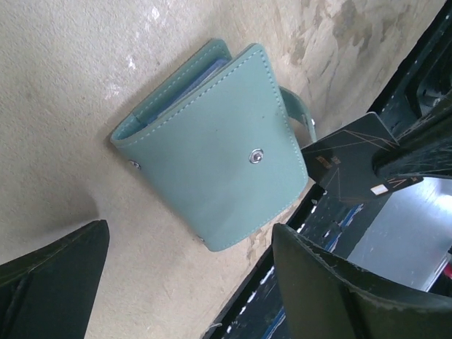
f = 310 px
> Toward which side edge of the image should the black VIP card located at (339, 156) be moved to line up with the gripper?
left
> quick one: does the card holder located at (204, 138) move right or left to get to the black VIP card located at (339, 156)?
right
